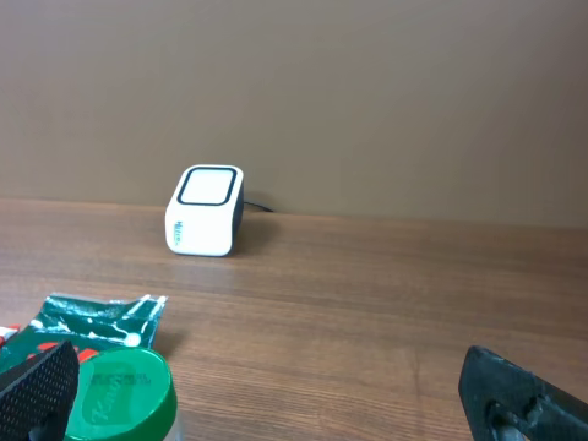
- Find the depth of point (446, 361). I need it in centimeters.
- Depth: 36.1 centimeters.
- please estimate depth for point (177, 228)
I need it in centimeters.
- About 50.9 centimeters from the camera.
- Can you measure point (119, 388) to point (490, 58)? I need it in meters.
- The distance is about 0.558 meters.
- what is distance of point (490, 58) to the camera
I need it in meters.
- About 0.526 meters.
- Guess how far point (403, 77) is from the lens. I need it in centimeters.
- Depth: 54.6 centimeters.
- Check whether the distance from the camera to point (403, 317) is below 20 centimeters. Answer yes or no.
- no
